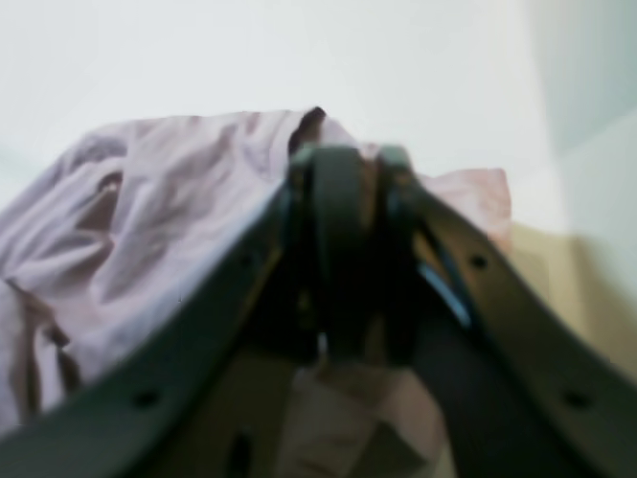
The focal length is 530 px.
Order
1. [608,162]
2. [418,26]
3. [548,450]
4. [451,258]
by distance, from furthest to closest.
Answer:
1. [418,26]
2. [608,162]
3. [451,258]
4. [548,450]

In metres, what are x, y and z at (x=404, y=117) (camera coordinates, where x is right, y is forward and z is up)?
(0.054, 0.316, 0.075)

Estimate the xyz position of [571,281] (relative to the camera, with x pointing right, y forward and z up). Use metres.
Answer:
(0.125, 0.250, -0.021)

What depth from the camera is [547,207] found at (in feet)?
0.877

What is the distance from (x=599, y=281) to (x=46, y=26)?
45.9 centimetres

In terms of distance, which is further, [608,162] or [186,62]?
[186,62]

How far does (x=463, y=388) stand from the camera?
0.077 metres

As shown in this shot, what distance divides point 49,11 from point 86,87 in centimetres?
10.9

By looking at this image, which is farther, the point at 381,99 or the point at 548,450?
the point at 381,99

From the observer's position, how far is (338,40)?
35.6 cm

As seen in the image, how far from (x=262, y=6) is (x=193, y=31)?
0.056 metres

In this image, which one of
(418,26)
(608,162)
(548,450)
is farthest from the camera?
(418,26)

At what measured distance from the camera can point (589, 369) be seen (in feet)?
0.197

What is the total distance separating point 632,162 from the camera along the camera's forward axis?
26.4cm

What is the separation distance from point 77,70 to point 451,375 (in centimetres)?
42.0

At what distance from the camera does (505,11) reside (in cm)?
32.7

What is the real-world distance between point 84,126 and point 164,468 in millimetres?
377

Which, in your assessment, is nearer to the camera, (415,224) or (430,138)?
(415,224)

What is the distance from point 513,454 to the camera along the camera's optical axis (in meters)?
0.063

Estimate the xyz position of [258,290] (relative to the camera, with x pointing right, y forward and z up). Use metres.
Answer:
(-0.009, 0.079, -0.008)

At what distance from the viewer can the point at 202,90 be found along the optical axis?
14.64 inches

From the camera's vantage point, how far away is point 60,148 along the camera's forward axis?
0.384 metres

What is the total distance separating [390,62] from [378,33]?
0.092 feet
